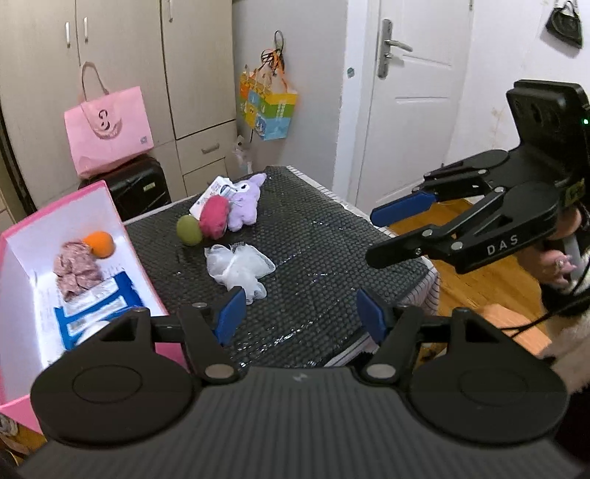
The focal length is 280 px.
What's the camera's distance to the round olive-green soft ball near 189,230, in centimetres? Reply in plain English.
In camera coordinates, the round olive-green soft ball near 189,230 has a depth of 37.8 cm.

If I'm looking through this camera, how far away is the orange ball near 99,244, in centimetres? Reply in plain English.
The orange ball near 99,244 appears at a camera distance of 34.0 cm.

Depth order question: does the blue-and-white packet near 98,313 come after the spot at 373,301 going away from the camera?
yes

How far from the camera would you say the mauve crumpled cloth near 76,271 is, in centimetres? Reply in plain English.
The mauve crumpled cloth near 76,271 has a depth from the camera of 27.4 cm.

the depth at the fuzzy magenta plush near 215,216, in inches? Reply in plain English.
The fuzzy magenta plush near 215,216 is at a depth of 14.9 in.

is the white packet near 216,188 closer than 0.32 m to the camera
no

